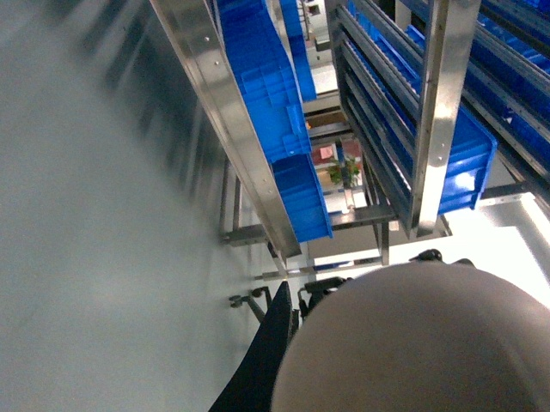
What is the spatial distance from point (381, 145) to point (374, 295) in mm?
1618

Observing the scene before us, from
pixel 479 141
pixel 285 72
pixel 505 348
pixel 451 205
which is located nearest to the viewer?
pixel 505 348

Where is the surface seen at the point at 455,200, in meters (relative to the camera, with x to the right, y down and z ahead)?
(0.654, -0.053, 1.326)

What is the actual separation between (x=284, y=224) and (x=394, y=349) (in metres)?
1.25

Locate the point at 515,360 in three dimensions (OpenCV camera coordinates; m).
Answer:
(0.046, 0.029, 0.069)

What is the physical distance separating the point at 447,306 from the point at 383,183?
1.56 meters

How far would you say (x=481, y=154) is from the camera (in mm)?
1139

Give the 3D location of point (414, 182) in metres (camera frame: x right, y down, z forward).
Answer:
(0.446, -0.110, 1.187)

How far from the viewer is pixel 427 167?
1113mm

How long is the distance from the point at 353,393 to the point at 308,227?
4.403 feet

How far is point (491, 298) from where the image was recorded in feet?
0.26

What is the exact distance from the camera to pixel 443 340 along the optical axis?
0.244ft

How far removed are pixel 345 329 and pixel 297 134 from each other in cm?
103.5

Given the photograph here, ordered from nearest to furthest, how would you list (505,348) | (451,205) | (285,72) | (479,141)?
(505,348)
(285,72)
(479,141)
(451,205)

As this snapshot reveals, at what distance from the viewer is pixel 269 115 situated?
3.345ft

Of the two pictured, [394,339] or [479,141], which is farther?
[479,141]

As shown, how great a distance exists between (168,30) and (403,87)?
2.502ft

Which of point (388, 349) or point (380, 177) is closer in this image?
point (388, 349)

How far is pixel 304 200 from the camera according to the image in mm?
1292

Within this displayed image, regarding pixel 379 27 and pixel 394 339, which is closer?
pixel 394 339

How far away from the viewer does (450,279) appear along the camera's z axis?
0.282ft

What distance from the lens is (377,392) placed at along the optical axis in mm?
70

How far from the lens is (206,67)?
82.9 cm
